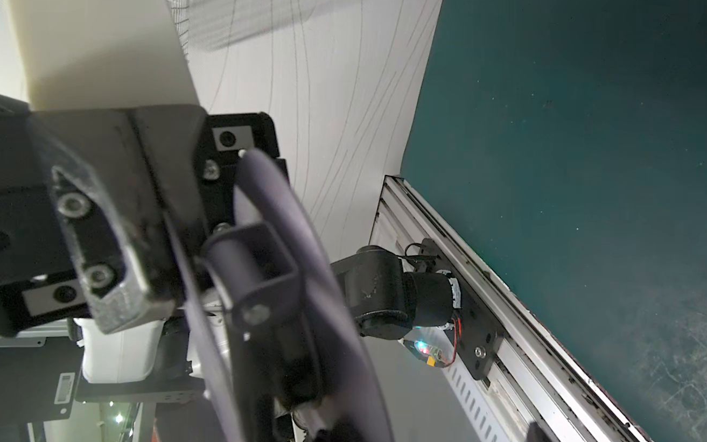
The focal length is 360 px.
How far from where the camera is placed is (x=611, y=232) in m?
0.250

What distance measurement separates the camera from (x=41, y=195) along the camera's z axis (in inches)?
5.23

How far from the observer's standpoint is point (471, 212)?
43.1 cm

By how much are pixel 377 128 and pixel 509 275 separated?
361 millimetres

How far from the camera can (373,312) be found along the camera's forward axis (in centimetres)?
36.0

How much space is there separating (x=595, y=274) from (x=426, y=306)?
186mm

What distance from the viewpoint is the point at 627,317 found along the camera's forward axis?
23.1 cm

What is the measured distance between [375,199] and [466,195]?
0.271m

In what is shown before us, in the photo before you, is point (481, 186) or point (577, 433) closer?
point (577, 433)

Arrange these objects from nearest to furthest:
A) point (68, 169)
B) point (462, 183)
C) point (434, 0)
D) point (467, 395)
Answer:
point (68, 169) → point (467, 395) → point (462, 183) → point (434, 0)

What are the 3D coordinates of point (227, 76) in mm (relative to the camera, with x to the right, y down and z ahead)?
(-167, -187, 564)

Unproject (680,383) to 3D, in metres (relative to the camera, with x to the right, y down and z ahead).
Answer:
(0.209, 0.097, 0.192)

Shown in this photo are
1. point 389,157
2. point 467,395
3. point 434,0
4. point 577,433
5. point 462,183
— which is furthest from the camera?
point 389,157

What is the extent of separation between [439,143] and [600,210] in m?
0.288

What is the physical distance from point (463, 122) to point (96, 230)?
1.421 ft

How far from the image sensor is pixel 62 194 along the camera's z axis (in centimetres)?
11.6

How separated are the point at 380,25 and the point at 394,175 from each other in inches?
9.10

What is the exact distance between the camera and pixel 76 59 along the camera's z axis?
127mm

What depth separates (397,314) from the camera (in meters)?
0.372

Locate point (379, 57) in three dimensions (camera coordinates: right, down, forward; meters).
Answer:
(0.047, -0.237, 0.581)

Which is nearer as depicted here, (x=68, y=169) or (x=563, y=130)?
(x=68, y=169)

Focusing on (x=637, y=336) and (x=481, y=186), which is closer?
(x=637, y=336)

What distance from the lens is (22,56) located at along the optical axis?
0.407 ft
